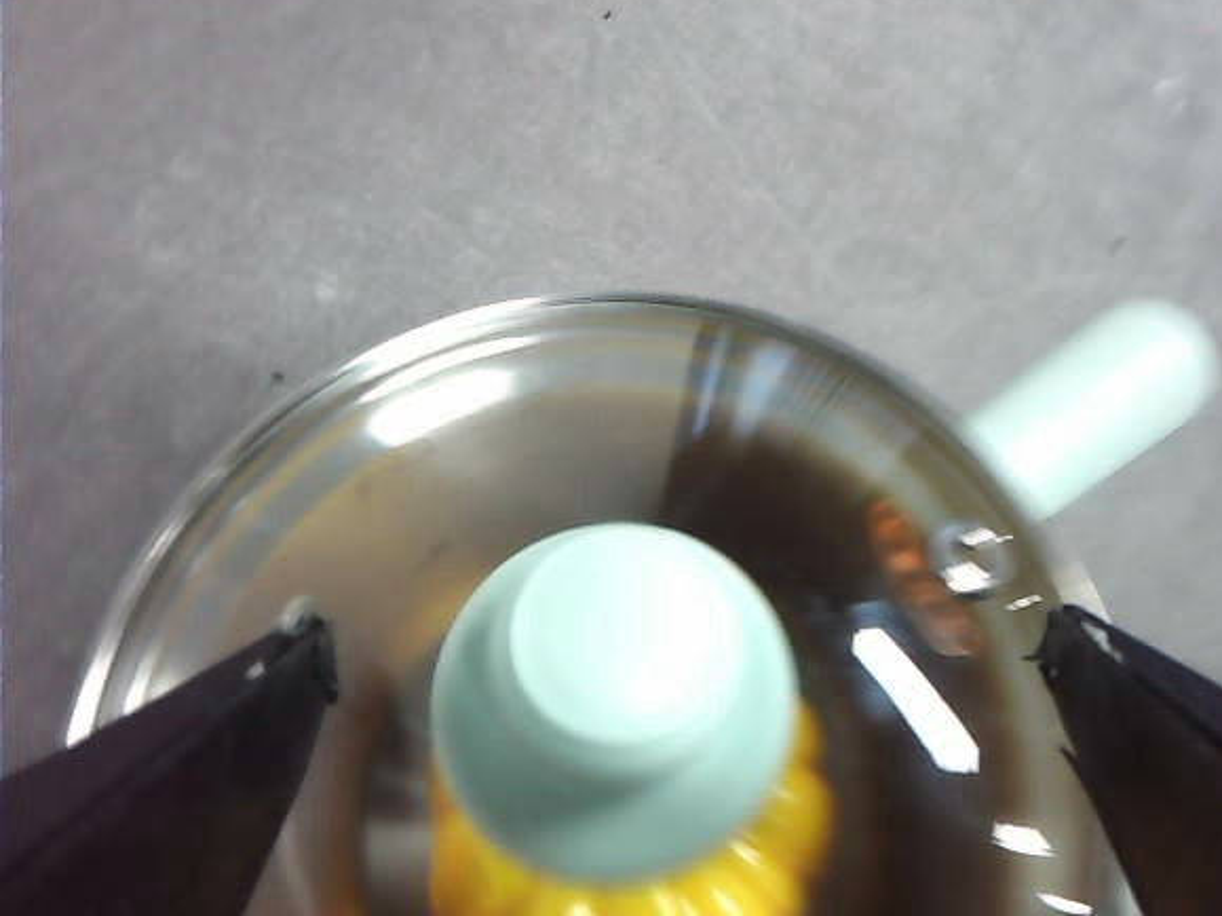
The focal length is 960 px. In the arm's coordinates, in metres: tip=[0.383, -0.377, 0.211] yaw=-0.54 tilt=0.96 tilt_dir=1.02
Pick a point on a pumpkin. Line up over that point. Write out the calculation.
Pumpkin: at (781, 841)
Going straight down, the gripper lands at: (699, 640)
Error right in the picture ≈ 0.013 m
Error up in the picture ≈ -0.016 m
Picture right, in the arm's axes = (cos(yaw), sin(yaw)) = (cos(-0.54), sin(-0.54)) = (0.858, -0.514)
Picture up, in the arm's axes = (-sin(yaw), cos(yaw)) = (0.514, 0.858)
Move = error right × picture right + error up × picture up = 0.013 × (0.858, -0.514) + (-0.016) × (0.514, 0.858) = (0.003, -0.020) m
Target = tip + move = (0.383, -0.377) + (0.003, -0.020) = (0.386, -0.397) m
Length of the move = √(0.003² + (-0.020)²) = 0.02022 m
Already lined up (within 0.02 m)? 0.02022 ≥ 0.02, so no
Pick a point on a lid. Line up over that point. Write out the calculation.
Lid: at (530, 433)
Going straight down, the gripper lands at: (699, 640)
Error right in the picture ≈ -0.029 m
Error up in the picture ≈ 0.051 m
Picture right, in the arm's axes = (cos(yaw), sin(yaw)) = (cos(-0.54), sin(-0.54)) = (0.858, -0.514)
Picture up, in the arm's axes = (-sin(yaw), cos(yaw)) = (0.514, 0.858)
Move = error right × picture right + error up × picture up = -0.029 × (0.858, -0.514) + 0.051 × (0.514, 0.858) = (0.001, 0.059) m
Target = tip + move = (0.383, -0.377) + (0.001, 0.059) = (0.384, -0.318) m
Length of the move = √(0.001² + 0.059²) = 0.059 m
Already lined up (within 0.02 m)? 0.059 ≥ 0.02, so no
